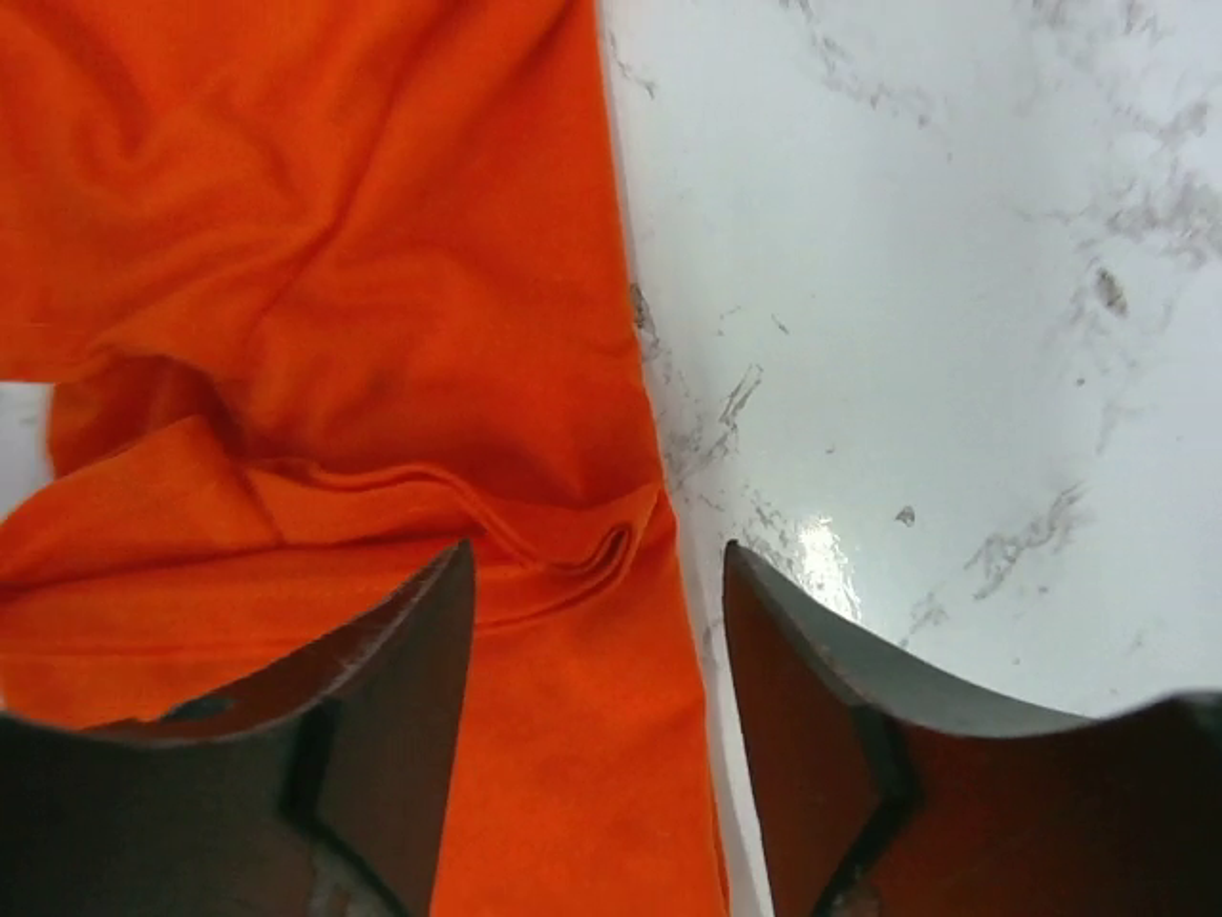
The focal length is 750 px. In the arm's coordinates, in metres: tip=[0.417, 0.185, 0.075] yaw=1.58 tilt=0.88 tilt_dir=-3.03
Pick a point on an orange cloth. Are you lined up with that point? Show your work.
Orange cloth: pixel (312, 258)
Where the gripper would land, going straight down: (615, 546)
Offset right in the picture ≈ -0.083 m
Offset up in the picture ≈ 0.076 m
Picture right, in the arm's axes = (cos(yaw), sin(yaw)) = (cos(1.58), sin(1.58)) = (-0.009, 1.000)
Picture up, in the arm's axes = (-sin(yaw), cos(yaw)) = (-1.000, -0.009)
Move = offset right × picture right + offset up × picture up = -0.083 × (-0.009, 1.000) + 0.076 × (-1.000, -0.009) = (-0.075, -0.084) m
New position = tip + move = (0.417, 0.185) + (-0.075, -0.084) = (0.342, 0.101) m
Distance to move = √((-0.075)² + (-0.084)²) = 0.113 m
Lined up (within 0.02 m)? 0.113 ≥ 0.02, so no
